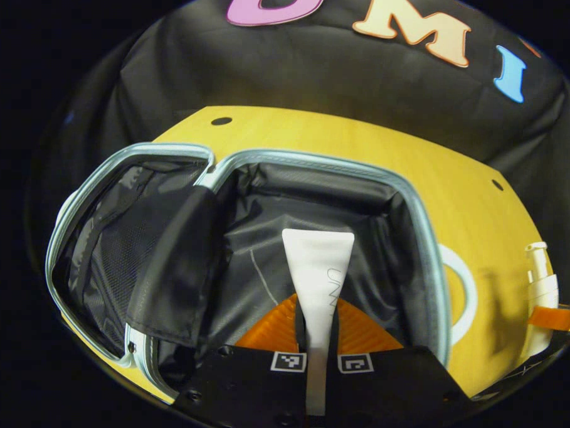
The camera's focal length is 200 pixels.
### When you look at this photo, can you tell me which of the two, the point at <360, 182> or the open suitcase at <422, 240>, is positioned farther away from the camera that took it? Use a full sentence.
In terms of distance to the camera, between the point at <360, 182> and the open suitcase at <422, 240> the larger belongs to the point at <360, 182>.

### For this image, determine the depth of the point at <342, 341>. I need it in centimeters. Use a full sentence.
The camera is separated from the point at <342, 341> by 8.0 cm.

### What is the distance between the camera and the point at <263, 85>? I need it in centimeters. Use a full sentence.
In camera coordinates, the point at <263, 85> has a depth of 45.8 cm.

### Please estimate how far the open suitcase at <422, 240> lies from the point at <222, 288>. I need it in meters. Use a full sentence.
Measured in 3D, the distance from the open suitcase at <422, 240> to the point at <222, 288> is 0.196 m.

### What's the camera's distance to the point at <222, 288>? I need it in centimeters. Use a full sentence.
Relative to the camera, the point at <222, 288> sits at a depth of 17.6 cm.

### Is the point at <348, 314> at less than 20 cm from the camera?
yes

